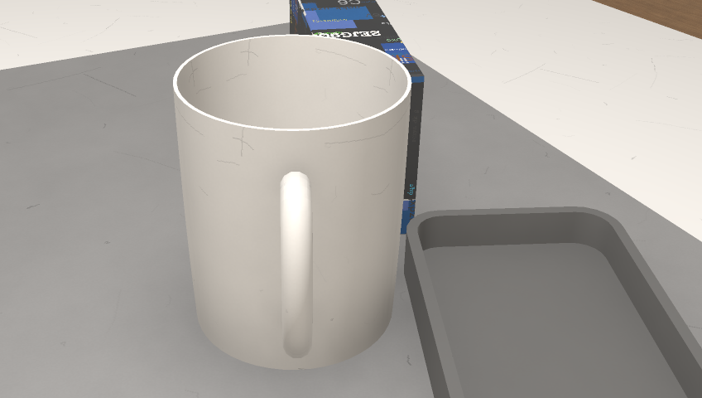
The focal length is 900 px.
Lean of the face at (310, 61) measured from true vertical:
0 degrees
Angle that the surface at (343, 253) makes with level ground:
89 degrees
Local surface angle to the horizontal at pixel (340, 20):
0 degrees
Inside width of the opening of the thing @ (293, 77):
8.0 centimeters
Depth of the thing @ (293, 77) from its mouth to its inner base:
9.4 centimeters
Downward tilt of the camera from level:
31 degrees
